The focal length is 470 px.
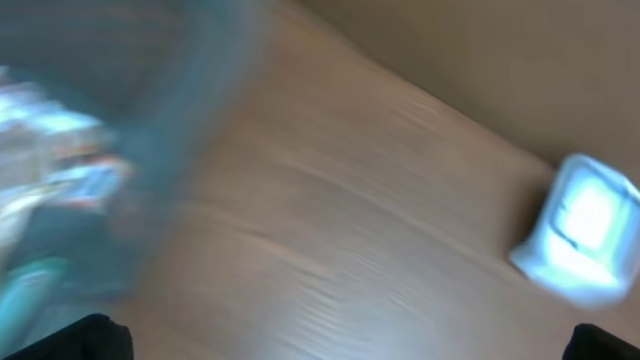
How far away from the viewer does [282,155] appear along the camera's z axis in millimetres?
511

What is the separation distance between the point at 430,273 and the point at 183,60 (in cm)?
36.0

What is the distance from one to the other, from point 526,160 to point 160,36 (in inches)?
18.24

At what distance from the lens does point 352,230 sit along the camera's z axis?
1.630 ft

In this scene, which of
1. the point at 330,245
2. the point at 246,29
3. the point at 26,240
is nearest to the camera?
the point at 26,240

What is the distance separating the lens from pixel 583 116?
503 millimetres

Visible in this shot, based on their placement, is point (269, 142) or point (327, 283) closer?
point (327, 283)

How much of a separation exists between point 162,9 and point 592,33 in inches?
18.04

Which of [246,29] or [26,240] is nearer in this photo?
[26,240]

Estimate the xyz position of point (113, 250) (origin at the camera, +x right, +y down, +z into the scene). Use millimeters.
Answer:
(-183, 63, 422)

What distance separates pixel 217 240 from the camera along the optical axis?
0.466 metres

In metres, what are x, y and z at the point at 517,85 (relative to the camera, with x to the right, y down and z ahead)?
(0.227, -0.109, 0.520)

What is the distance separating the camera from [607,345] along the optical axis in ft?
0.262

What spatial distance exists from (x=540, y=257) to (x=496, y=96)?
7.84 inches

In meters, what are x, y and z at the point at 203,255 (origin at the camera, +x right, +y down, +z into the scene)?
(-0.113, 0.073, 0.458)

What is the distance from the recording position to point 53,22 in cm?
50.1

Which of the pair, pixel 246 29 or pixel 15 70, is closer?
pixel 15 70

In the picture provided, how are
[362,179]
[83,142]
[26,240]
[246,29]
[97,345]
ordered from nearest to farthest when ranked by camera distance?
[97,345] < [26,240] < [83,142] < [362,179] < [246,29]

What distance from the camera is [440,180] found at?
1.769 ft

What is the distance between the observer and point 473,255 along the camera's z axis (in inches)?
20.27

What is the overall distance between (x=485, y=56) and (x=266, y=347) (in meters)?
0.388

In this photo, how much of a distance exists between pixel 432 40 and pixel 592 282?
319 mm

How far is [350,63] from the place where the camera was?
0.571 m
